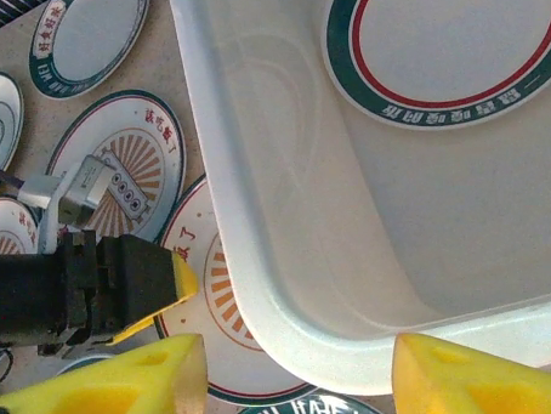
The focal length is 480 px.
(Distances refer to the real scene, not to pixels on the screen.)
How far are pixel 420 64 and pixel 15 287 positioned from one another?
11.39 inches

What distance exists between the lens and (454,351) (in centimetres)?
8.1

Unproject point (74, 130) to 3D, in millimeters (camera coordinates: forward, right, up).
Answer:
(478, -201, 77)

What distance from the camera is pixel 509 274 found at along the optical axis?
0.275m

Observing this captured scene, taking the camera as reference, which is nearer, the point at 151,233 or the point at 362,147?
the point at 362,147

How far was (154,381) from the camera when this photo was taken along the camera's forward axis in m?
0.073

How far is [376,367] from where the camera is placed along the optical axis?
13.1cm

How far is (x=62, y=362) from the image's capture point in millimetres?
432

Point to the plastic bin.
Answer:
(249, 128)

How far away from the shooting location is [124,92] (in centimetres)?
45.4

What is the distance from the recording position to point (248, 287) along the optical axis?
6.13 inches

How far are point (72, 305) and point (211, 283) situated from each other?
11.7 cm

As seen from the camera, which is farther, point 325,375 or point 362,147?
point 362,147

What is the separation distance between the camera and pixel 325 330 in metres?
0.143

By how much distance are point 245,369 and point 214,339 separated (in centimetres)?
3.5

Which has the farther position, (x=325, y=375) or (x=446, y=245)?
(x=446, y=245)

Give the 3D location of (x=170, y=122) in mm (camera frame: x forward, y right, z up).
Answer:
(417, -92, 75)

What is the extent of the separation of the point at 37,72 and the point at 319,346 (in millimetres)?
526
